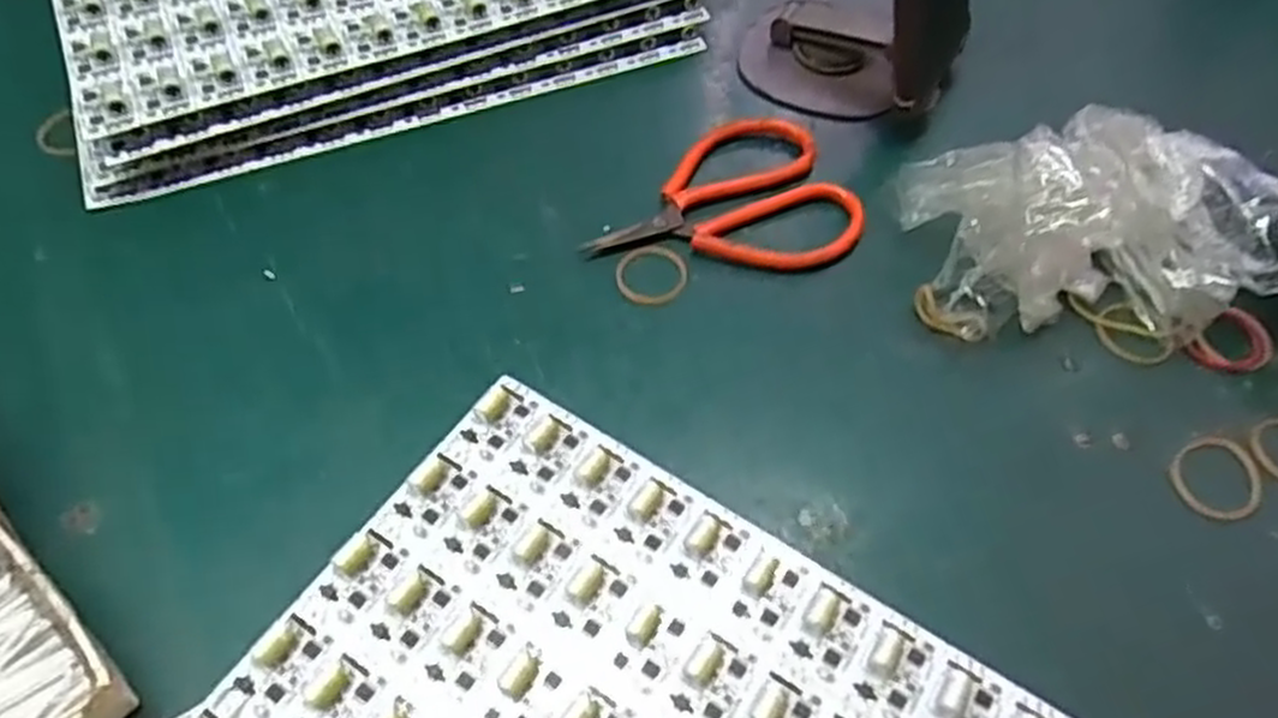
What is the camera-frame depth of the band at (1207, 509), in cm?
31.8
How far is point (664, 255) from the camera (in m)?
0.361
